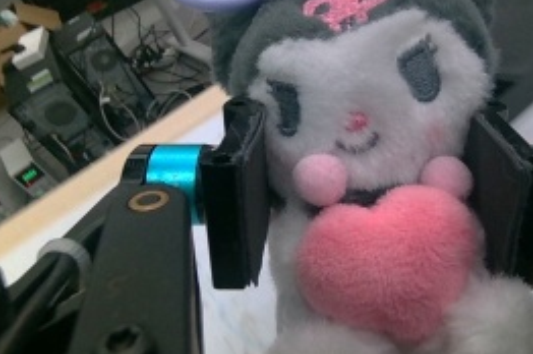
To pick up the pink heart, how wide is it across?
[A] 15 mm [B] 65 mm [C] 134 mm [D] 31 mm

D

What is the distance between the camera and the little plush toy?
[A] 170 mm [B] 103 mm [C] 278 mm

B

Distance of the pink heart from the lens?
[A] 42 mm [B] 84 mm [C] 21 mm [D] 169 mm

B

